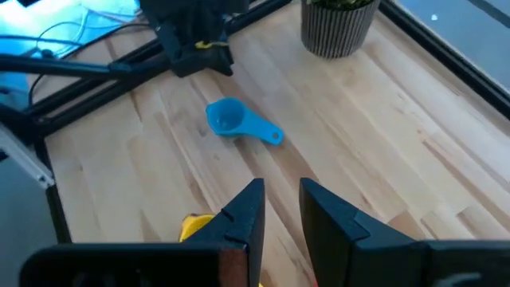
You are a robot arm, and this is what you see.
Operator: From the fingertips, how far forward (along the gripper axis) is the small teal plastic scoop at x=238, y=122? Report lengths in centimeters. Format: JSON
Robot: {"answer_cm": 34.3}
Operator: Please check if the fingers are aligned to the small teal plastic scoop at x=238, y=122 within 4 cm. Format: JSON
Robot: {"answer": false}
